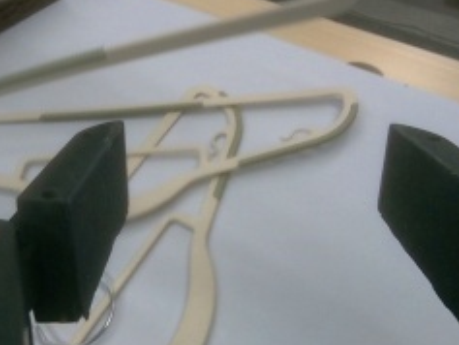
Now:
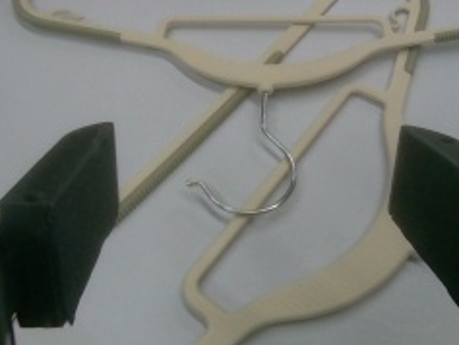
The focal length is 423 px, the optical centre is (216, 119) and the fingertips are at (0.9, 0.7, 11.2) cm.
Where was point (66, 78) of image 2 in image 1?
out of view
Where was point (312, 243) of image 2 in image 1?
out of view
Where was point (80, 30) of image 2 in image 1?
out of view
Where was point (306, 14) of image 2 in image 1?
[143, 146]
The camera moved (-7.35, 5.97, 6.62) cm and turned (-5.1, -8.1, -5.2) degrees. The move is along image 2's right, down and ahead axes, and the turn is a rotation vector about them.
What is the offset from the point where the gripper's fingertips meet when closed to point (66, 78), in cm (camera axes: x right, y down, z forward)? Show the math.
In image 1: out of view, so can't triangulate
Depth by eye: about 27.6 cm
Right of the camera = (x - centre x) * depth / focal length = (66 - 216) * 27.6 / 423 = -9.8 cm
Down from the camera = (y - centre y) * depth / focal length = (78 - 119) * 27.6 / 423 = -2.7 cm
Offset = (right, down, depth) - fingertips = (-9.8, -2.7, 27.6) - (0.9, 0.7, 11.2) = (-10.7, -3.4, 16.4) cm
Would the fingertips close on that exact spot? no
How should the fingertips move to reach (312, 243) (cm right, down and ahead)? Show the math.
In image 1: out of view, so can't triangulate
Depth by eye: about 18.9 cm
Right of the camera = (x - centre x) * depth / focal length = (312 - 216) * 18.9 / 423 = 4.3 cm
Down from the camera = (y - centre y) * depth / focal length = (243 - 119) * 18.9 / 423 = 5.5 cm
Offset = (right, down, depth) - fingertips = (4.3, 5.5, 18.9) - (0.9, 0.7, 11.2) = (3.4, 4.8, 7.7) cm
Would the fingertips close on that exact spot? no
